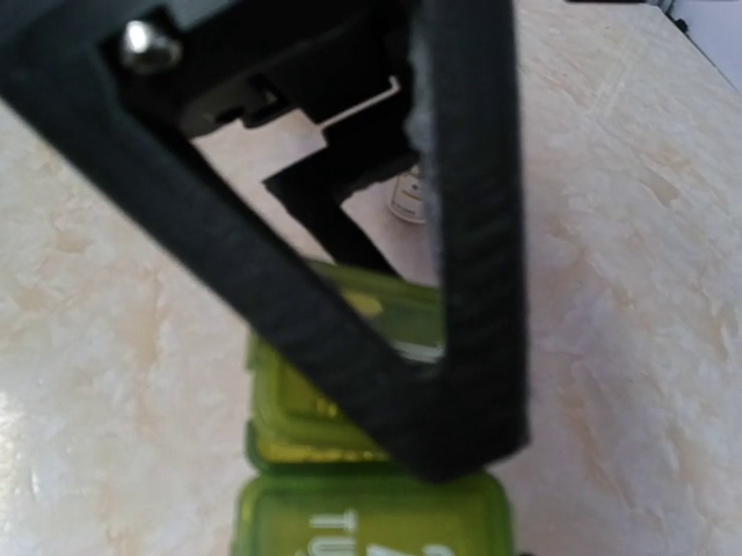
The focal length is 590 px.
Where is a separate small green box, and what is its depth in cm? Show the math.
Pixel: (375, 514)
Edge pixels: (238, 514), (509, 514)
Apparent size = 509 - 238 = 271 px
True size ≈ 3.9 cm
Distance from the camera = focal length × true size / apparent size = 590 × 3.9 / 271 = 8.5 cm
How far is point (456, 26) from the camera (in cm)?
5.7
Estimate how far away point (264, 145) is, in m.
0.343
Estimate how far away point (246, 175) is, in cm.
32.5
